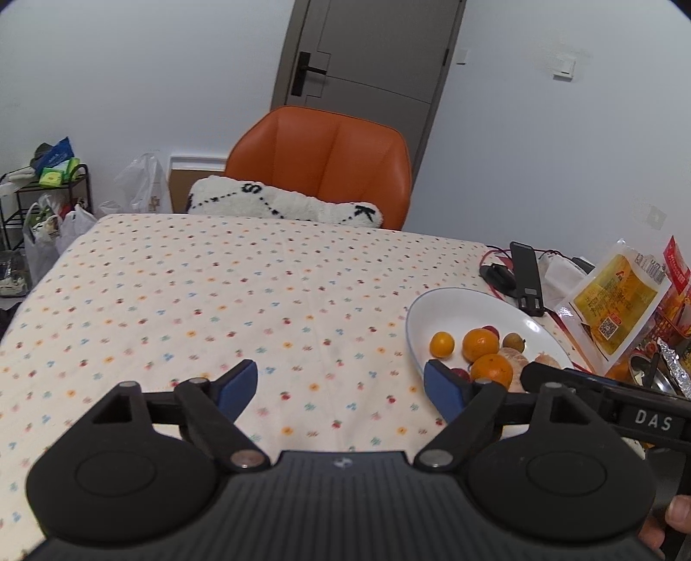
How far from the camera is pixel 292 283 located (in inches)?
14.32

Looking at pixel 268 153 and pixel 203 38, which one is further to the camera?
pixel 203 38

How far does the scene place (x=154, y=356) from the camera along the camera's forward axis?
23.2 centimetres

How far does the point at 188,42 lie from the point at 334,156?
1132 millimetres

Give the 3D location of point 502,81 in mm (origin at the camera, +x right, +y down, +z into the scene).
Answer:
(691, -902, 1061)

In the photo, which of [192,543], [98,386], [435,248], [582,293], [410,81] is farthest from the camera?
[410,81]

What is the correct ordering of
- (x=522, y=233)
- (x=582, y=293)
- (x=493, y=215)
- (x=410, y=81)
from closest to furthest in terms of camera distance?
(x=582, y=293), (x=522, y=233), (x=493, y=215), (x=410, y=81)

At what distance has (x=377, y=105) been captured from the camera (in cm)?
149.0

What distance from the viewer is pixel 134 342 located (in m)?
0.235

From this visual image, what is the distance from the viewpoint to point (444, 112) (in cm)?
148.1

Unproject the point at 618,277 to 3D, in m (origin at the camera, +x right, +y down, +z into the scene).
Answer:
(0.419, -0.017, 0.356)

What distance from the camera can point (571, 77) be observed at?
2.368 ft

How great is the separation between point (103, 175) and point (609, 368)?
2.069 meters

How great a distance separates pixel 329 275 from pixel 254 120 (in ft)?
4.513

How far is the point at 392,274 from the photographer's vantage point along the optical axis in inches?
16.98

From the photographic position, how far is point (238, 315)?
29.9 cm

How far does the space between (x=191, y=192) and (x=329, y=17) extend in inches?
47.43

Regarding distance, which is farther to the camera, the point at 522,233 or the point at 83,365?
the point at 522,233

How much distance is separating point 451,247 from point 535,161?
761 mm

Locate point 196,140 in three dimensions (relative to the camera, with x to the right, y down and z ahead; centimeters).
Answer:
(-74.4, -75.1, 138.4)

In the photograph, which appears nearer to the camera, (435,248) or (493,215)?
(435,248)

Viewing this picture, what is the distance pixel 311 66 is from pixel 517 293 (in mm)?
1457

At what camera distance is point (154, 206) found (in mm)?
1300
